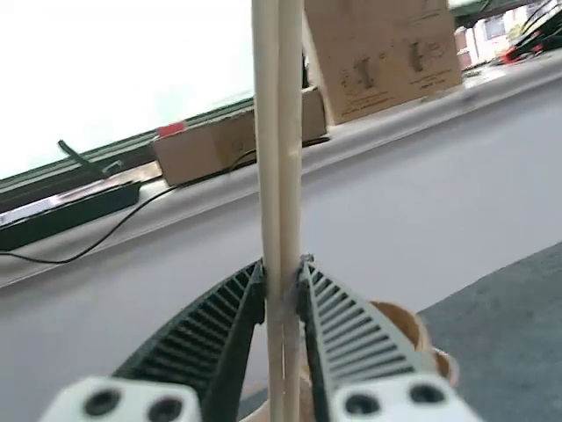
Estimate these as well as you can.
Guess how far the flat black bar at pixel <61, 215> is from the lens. 0.371 m
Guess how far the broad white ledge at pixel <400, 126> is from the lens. 0.451 m
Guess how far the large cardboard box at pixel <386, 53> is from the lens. 0.484 m
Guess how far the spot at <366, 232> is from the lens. 0.503 m
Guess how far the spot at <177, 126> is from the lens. 0.425 m
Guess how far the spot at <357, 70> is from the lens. 0.482 m
